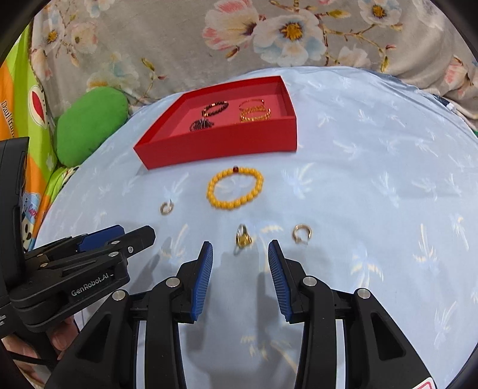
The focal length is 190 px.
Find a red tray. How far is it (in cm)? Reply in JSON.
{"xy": [221, 147], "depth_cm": 23.6}
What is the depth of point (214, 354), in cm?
10.8
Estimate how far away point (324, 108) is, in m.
0.29
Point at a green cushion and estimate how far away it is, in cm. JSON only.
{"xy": [89, 126], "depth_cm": 43.7}
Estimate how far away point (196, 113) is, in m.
0.39
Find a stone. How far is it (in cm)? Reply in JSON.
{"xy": [243, 237], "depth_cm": 17.1}
